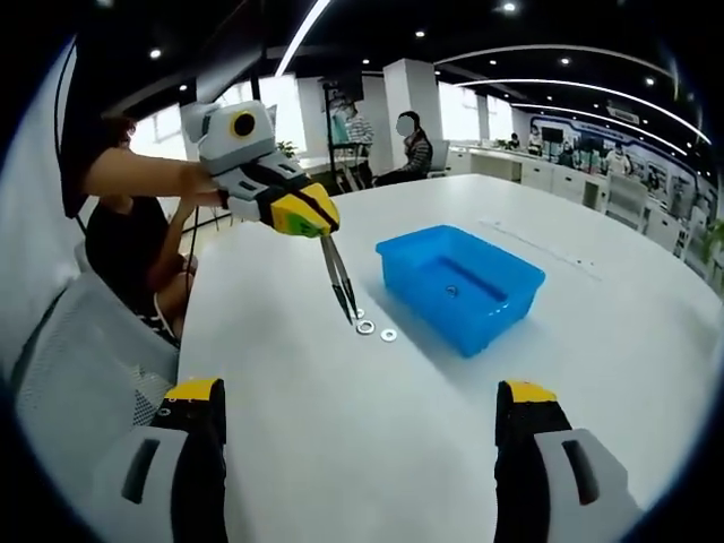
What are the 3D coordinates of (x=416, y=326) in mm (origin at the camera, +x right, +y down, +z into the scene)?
(54, 51, 234)

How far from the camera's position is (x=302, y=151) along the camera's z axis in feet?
12.699

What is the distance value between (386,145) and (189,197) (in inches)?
192.68

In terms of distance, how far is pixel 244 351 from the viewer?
22.2 centimetres

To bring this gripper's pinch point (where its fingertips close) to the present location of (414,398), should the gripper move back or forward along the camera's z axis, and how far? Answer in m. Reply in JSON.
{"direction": "forward", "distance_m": 0.040}

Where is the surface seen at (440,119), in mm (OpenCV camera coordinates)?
(1466, -2973, 3654)

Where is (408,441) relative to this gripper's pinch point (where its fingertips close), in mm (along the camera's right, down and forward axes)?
(28, 54, 9)

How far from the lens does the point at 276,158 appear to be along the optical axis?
0.211 m

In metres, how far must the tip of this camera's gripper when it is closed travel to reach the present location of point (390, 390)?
0.061

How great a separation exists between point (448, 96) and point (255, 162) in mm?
5715

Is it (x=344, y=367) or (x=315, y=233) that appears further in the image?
(x=344, y=367)

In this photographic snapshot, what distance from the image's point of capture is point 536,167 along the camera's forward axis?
1789mm

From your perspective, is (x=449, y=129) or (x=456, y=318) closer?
(x=456, y=318)

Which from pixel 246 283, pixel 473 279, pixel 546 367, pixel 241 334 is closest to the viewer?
pixel 546 367

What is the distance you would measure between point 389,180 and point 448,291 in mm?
1905

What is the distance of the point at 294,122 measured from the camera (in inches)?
139.51

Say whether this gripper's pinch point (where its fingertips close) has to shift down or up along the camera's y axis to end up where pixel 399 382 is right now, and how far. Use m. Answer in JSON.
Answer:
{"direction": "down", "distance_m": 0.026}

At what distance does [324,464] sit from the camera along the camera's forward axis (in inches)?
4.90

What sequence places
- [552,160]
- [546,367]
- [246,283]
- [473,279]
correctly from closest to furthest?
[546,367]
[473,279]
[246,283]
[552,160]

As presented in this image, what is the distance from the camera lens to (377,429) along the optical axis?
147 millimetres

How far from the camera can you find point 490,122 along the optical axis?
15.005 feet

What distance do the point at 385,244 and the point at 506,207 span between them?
0.462m

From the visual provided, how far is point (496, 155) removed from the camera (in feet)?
7.865

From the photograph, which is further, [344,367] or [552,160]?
[552,160]

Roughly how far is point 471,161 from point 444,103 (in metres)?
2.675

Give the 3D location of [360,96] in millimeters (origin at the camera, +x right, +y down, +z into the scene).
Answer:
(-23, -1348, 1428)

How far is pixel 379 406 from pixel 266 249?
0.377 meters
